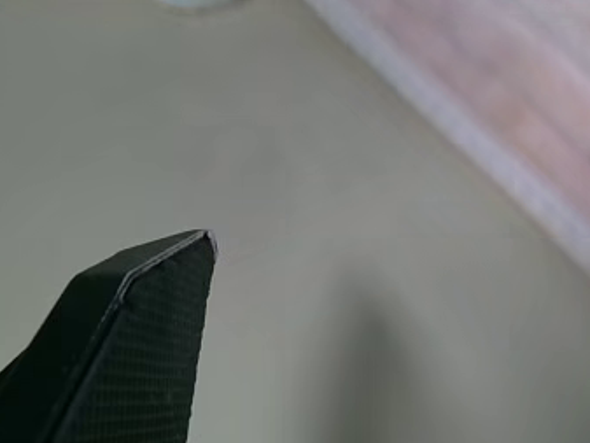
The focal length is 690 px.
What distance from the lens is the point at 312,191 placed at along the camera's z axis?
6.64 inches

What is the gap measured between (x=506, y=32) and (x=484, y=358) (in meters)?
0.108

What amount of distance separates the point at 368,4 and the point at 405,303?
10.6 cm

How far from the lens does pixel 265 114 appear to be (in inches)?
7.34

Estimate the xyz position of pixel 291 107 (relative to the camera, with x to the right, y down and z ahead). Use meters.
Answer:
(-0.001, -0.031, 0.188)

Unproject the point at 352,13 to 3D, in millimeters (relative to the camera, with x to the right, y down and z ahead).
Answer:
(18, -64, 209)

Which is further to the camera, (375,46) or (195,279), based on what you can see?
(375,46)

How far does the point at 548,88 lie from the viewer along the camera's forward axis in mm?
184

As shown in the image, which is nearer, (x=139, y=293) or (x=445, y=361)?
(x=139, y=293)

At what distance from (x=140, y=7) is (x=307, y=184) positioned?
9.1cm

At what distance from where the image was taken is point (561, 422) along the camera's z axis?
128mm

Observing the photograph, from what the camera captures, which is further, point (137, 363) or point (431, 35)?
point (431, 35)

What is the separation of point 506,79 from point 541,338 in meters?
0.080

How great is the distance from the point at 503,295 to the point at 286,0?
0.396 feet

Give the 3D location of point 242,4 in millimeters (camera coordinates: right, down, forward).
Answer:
(-16, -68, 218)

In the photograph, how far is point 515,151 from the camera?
17.1 centimetres

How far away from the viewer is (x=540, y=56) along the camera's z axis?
0.192 metres

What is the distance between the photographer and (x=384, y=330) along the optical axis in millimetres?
143

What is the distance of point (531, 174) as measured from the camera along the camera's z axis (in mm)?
166

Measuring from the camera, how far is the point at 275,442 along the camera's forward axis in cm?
12.9

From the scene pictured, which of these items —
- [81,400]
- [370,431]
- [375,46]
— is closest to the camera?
[81,400]

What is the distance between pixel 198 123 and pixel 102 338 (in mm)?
122

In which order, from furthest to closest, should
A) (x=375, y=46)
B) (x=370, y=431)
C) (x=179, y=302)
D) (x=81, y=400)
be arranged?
(x=375, y=46)
(x=370, y=431)
(x=179, y=302)
(x=81, y=400)
